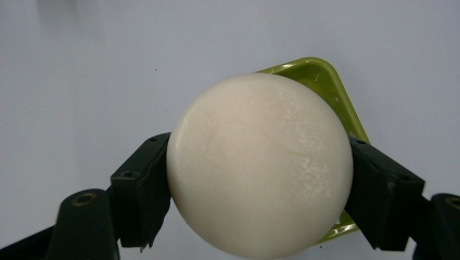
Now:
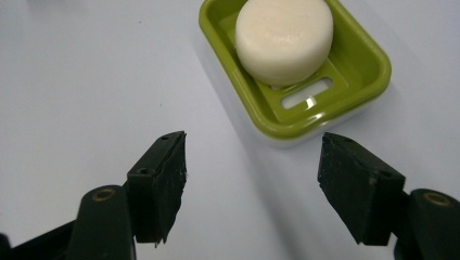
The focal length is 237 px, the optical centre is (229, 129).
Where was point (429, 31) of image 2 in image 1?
[428, 149]
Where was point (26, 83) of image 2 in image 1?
[28, 112]
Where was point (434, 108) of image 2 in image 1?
hidden
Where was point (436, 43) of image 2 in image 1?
[432, 162]
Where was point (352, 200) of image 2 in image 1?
on the gripper
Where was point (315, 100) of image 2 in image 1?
hidden
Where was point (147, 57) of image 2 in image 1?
[159, 112]
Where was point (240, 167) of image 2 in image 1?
hidden
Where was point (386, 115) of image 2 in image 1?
hidden
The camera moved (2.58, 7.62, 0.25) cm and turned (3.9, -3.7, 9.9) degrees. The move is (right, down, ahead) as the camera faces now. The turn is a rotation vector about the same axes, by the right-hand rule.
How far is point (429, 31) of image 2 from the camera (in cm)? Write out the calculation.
In image 1: (428, 149)
Lens distortion: small
Corrected for the turn = (428, 149) rotated by (-3.9, 3.7, -9.9) degrees = (458, 129)
Parallax in y = 129 - 31 = 98 px
Pixels from centre = 129 - 129 = 0 px
Depth = (focal length * move down - pixels from centre * move ahead) / parallax = (237 * 7.62 - 0 * 0.25) / 98 = (1805.94 - 0) / 98 = 1805.94 / 98 = 18.4 cm
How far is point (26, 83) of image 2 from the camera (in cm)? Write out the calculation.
In image 1: (28, 112)
Lens distortion: small
Corrected for the turn = (28, 112) rotated by (-3.9, 3.7, -9.9) degrees = (54, 160)
Parallax in y = 160 - 83 = 77 px
Pixels from centre = 160 - 129 = 31 px
Depth = (focal length * move down - pixels from centre * move ahead) / parallax = (237 * 7.62 - 31 * 0.25) / 77 = (1805.94 - 7.75) / 77 = 1798.19 / 77 = 23.4 cm
